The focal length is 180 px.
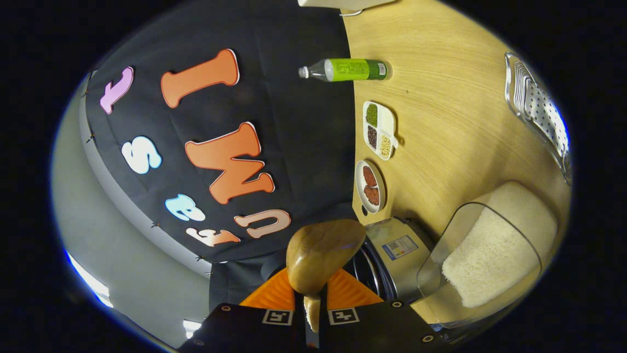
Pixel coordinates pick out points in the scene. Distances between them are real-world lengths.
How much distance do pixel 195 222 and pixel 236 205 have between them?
284 mm

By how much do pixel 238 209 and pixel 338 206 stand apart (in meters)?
0.555

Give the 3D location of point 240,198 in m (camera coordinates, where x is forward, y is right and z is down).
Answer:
(0.770, -0.343, 0.114)

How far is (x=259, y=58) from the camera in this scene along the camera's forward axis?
431mm

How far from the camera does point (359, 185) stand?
711 millimetres

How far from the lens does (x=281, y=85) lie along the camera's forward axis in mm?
518

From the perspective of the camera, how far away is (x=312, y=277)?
82mm

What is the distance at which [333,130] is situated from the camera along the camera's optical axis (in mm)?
675

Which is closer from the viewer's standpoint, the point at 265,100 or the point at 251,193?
the point at 265,100

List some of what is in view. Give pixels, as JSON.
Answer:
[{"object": "wooden spoon", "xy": [322, 253]}, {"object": "tabletop", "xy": [449, 91]}]

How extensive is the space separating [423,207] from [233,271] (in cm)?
120.7

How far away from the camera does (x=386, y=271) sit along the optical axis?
9.34 inches

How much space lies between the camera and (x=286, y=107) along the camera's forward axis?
0.574 metres

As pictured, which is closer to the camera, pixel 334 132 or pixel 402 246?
pixel 402 246

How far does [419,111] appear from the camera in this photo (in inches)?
11.29

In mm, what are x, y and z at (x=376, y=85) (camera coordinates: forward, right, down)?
(403, 176, -288)

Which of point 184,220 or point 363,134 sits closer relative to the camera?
point 363,134

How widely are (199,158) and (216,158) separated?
76 millimetres
